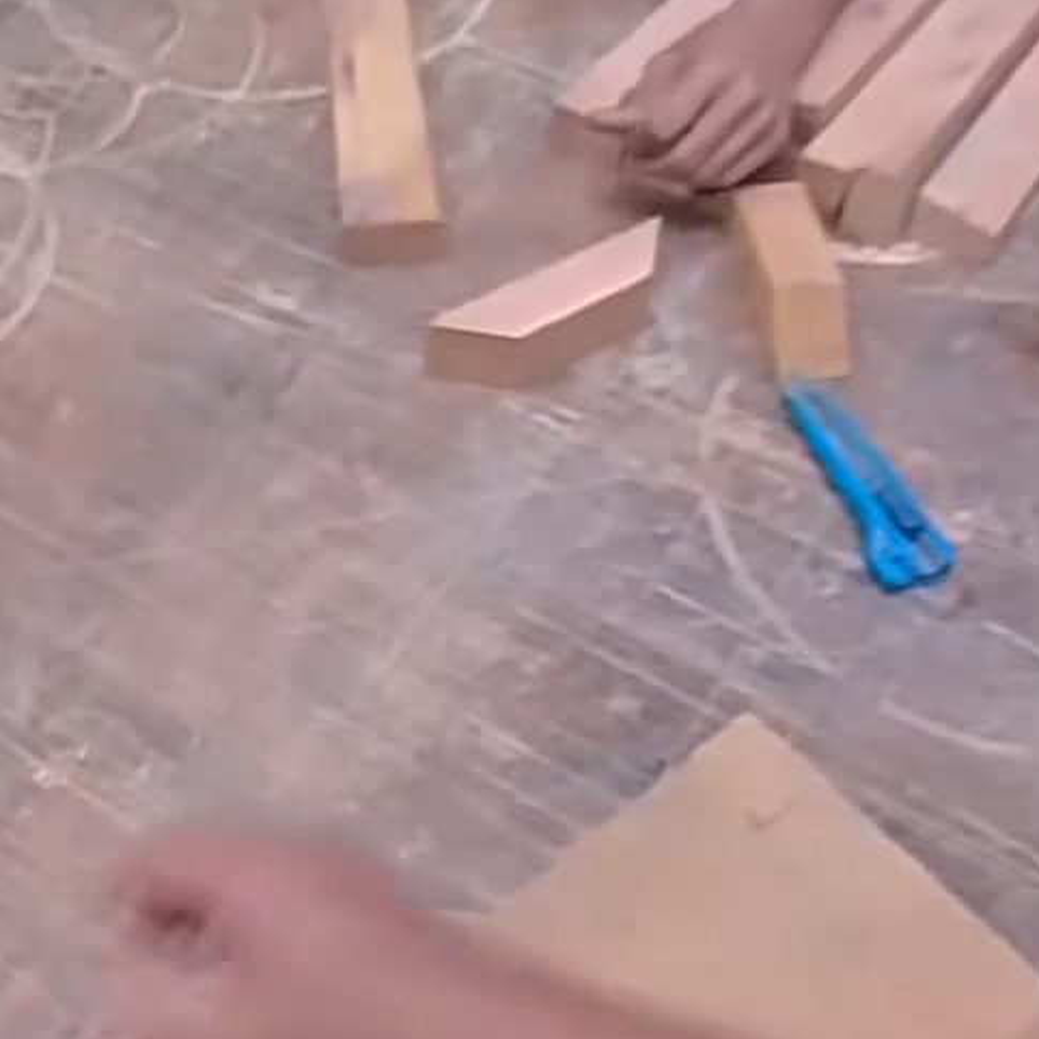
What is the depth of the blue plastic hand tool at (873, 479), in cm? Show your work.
Opposite edges: (783, 386), (931, 585)
Physical size across the view ≈ 12.9 cm
Apparent size = √((931 − 783)² + (585 − 386)²) = 248 px
Focal length ≈ 1480 px
Distance from the camera = focal length × physical size / apparent size = 1480 × 12.9 / 248 = 77.0 cm
